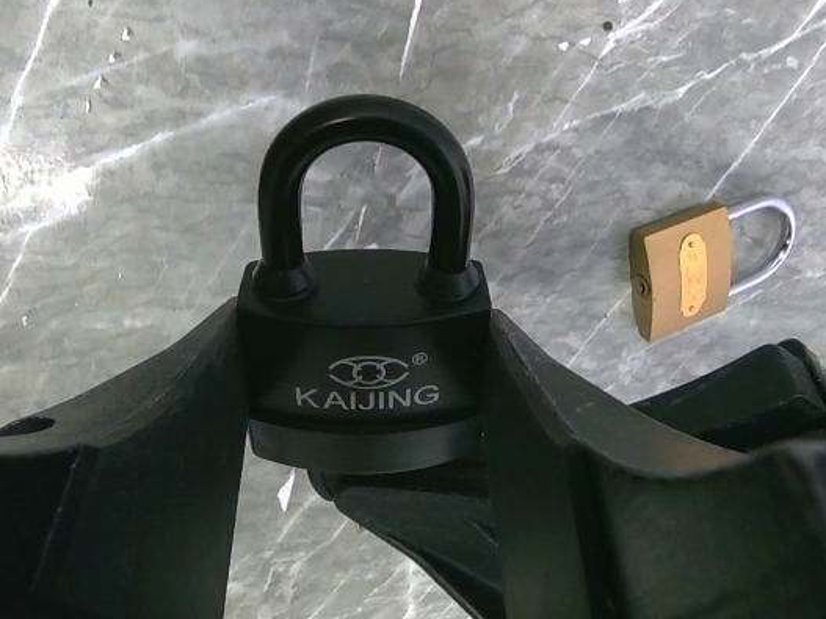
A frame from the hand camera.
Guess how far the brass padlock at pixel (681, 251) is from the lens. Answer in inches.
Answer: 12.2 inches
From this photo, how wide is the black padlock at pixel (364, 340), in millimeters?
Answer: 54 millimeters
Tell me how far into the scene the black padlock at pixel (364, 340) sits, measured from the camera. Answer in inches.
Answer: 4.8 inches
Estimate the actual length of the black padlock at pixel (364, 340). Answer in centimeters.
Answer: 7.9 centimeters
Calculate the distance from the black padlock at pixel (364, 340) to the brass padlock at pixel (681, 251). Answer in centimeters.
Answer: 24.1 centimeters
